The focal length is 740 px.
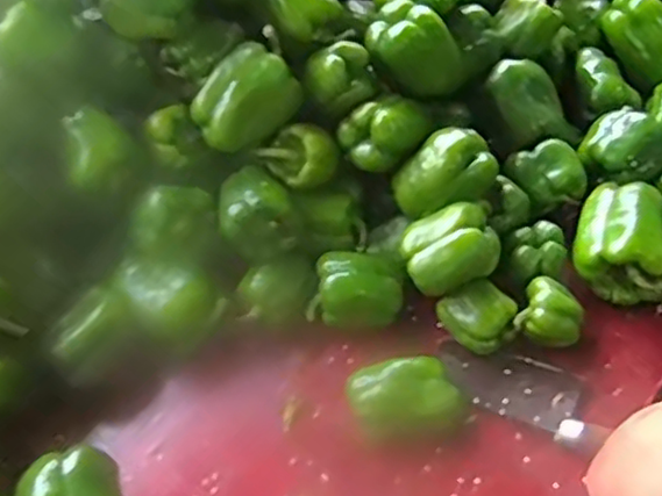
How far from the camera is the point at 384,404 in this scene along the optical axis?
0.60m

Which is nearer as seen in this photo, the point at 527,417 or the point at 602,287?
the point at 527,417

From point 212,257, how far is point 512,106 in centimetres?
32.0

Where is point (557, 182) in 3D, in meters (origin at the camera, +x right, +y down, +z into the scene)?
(0.219, -0.063, 0.705)

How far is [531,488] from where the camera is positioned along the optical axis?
1.896ft

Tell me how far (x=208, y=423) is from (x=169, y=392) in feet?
0.16

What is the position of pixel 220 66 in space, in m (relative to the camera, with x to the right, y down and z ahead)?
(-0.092, -0.152, 0.657)

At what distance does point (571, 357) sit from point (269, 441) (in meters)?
0.28

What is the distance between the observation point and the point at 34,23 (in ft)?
2.10

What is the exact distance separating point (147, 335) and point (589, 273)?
39.6 cm

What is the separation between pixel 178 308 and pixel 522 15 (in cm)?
44.2

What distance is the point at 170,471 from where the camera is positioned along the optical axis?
2.037 ft

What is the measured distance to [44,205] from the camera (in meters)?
0.66

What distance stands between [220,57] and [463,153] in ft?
0.75

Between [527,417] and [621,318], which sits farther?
[621,318]

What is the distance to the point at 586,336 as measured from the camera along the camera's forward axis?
2.155 feet

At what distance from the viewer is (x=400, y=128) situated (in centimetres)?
66.1

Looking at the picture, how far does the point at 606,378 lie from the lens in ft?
2.07

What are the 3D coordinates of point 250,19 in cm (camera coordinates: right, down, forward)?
(-7.1, -20.9, 71.2)

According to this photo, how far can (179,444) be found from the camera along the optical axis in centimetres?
63.5
